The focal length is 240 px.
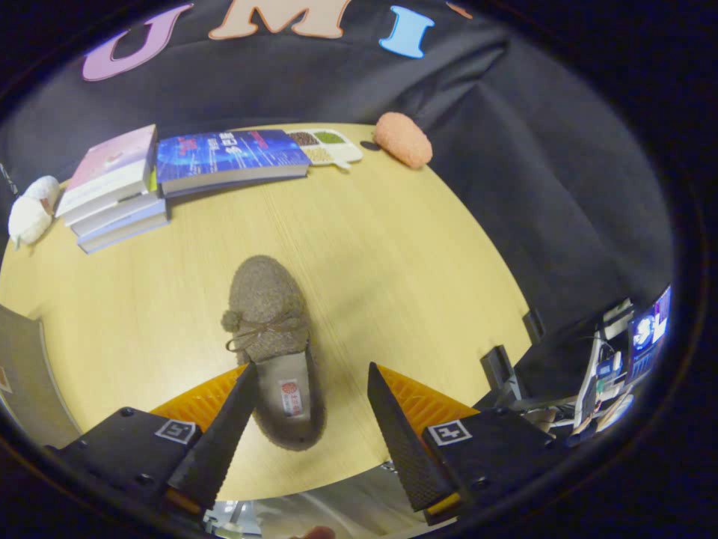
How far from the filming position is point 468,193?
94.8cm

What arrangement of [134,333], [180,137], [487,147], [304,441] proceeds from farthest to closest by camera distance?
[487,147] > [180,137] > [134,333] > [304,441]

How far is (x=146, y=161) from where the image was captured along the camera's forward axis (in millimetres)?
226

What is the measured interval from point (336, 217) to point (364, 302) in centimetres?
16.5

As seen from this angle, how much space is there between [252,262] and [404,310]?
21.4 centimetres

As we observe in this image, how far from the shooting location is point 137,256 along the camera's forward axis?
24.0 cm

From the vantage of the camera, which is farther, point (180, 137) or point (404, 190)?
point (404, 190)

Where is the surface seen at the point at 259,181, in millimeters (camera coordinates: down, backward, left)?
(-174, -368, 163)

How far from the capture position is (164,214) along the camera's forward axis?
27.1cm

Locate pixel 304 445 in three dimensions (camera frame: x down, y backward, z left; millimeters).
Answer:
(161, -144, 37)

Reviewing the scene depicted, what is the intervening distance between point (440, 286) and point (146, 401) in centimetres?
45.2

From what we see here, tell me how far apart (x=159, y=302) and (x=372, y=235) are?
0.331 metres

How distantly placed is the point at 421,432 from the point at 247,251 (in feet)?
1.015

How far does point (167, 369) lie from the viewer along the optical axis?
0.190 metres

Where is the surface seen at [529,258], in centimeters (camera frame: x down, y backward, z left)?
(-5.6, -78.8, -67.3)

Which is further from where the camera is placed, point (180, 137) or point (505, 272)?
point (505, 272)

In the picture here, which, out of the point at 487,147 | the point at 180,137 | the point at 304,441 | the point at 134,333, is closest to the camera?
the point at 304,441

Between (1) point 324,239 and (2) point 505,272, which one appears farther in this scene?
(2) point 505,272

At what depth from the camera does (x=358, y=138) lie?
1.921 ft

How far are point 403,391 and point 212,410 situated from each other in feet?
0.305

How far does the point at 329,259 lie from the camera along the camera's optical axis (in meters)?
0.341

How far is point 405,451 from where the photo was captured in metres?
0.066

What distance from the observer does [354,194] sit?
0.435 m
